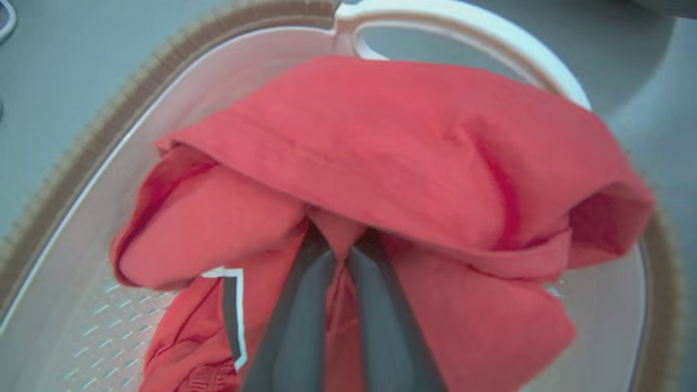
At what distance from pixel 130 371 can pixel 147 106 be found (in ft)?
0.619

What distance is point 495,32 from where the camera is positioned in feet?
0.277

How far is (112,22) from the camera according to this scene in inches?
10.98

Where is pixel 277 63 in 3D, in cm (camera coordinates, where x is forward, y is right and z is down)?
(13.6, -3.6, -6.4)

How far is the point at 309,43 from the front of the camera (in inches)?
4.83

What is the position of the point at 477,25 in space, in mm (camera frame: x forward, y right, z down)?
(86, 43, -54)

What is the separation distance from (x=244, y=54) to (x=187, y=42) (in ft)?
0.082

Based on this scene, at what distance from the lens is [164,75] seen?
0.117 meters

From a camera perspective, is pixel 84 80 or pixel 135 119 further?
pixel 84 80

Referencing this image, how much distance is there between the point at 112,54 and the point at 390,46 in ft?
0.982

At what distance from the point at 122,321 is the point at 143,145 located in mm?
128

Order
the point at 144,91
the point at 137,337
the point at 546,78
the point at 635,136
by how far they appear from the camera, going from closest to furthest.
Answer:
the point at 546,78 → the point at 144,91 → the point at 137,337 → the point at 635,136

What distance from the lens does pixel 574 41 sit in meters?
0.281

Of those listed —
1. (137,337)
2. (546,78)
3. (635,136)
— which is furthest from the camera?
(635,136)

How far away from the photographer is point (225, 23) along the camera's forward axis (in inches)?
4.48

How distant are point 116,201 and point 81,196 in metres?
0.018

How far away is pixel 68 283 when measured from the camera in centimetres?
12.7

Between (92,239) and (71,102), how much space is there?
0.237 meters

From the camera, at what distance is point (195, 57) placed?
120 millimetres

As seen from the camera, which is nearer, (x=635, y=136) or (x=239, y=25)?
(x=239, y=25)

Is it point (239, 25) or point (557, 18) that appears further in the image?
point (557, 18)

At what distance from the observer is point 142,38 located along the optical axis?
0.277m

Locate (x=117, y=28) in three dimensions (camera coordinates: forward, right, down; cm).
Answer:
(27.8, -25.4, -17.6)
